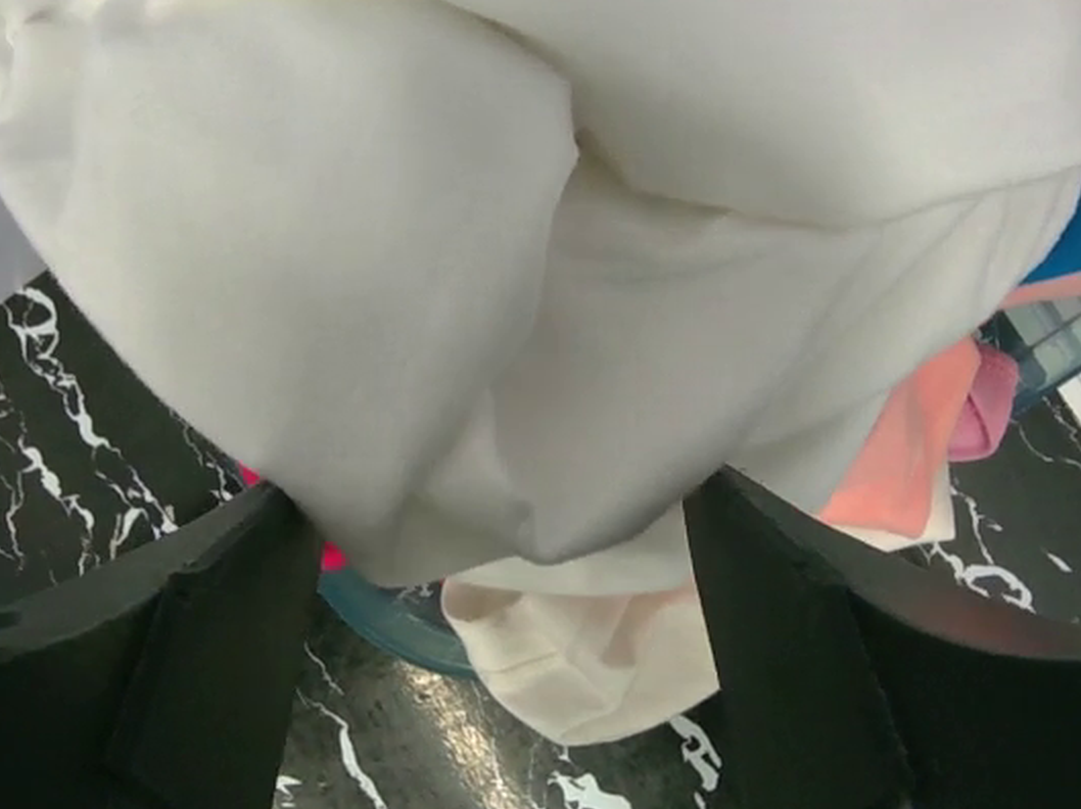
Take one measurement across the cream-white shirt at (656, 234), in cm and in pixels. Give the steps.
Physical size ≈ 16.9 cm
Edge pixels: (25, 234), (1059, 234)
Size in pixels = 1059 − 25 = 1034 px
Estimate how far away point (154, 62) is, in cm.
10.6
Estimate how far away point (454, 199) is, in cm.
10.4
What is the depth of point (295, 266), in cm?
10.8
